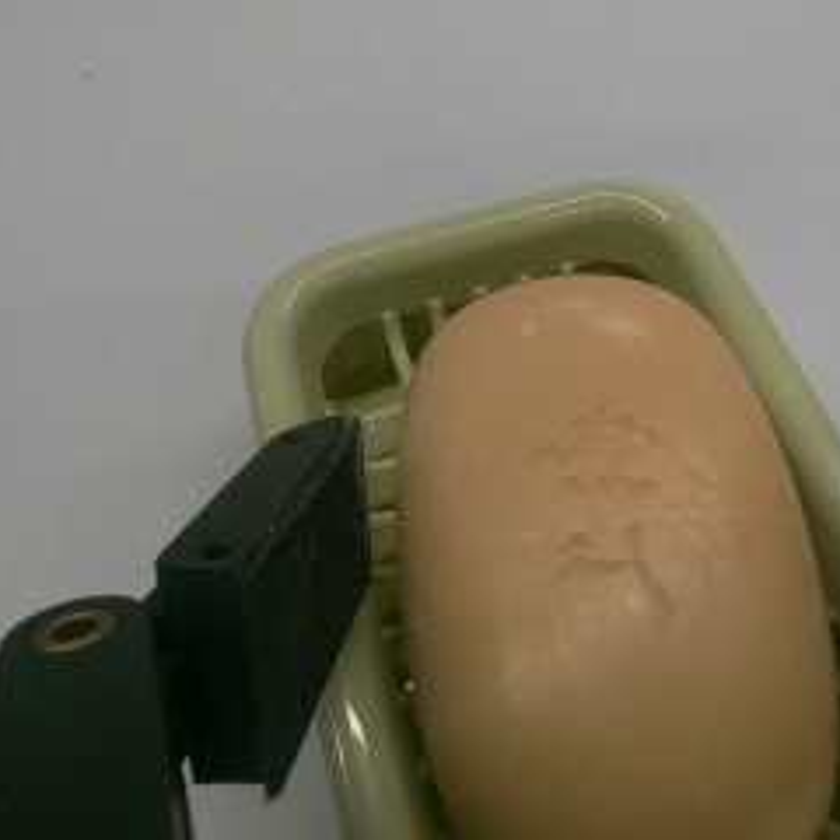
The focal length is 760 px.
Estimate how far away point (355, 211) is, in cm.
17.7
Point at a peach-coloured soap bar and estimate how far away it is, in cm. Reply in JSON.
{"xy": [621, 656], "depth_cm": 7.3}
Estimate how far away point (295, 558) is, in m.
0.07
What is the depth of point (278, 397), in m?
0.12
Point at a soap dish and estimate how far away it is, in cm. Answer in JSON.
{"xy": [351, 309], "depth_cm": 13.4}
